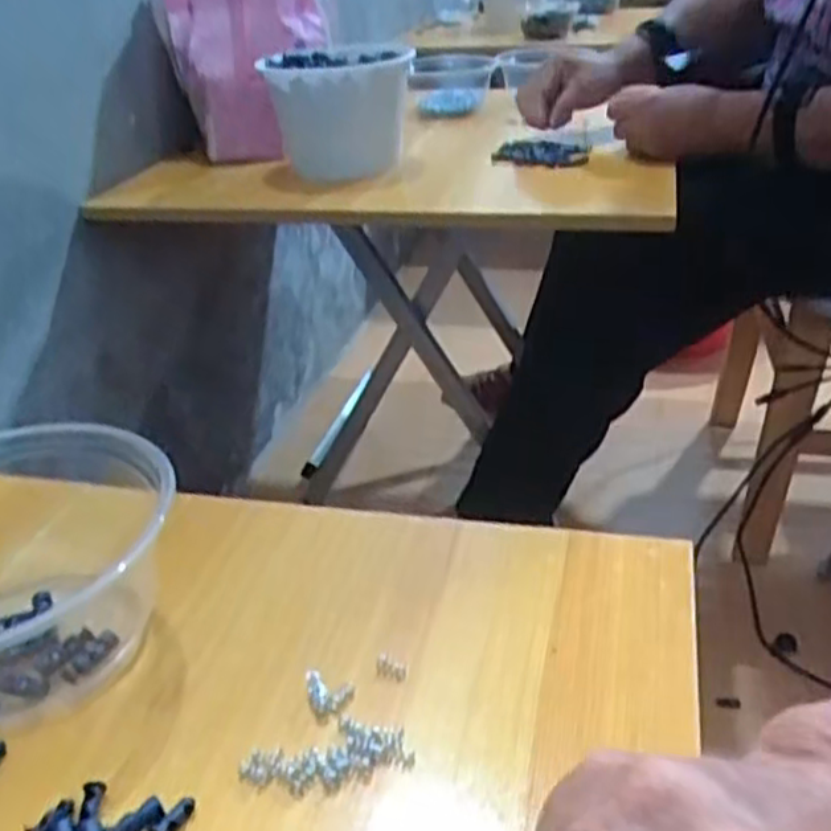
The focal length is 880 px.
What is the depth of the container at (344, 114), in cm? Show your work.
Endpoints: (255, 67), (412, 67)
Actual size ≈ 17.3 cm
Apparent size = 412 − 255 = 157 px
Depth = focal length × actual size ÷ apparent size = 880 × 17.3 ÷ 157 = 97.0 cm
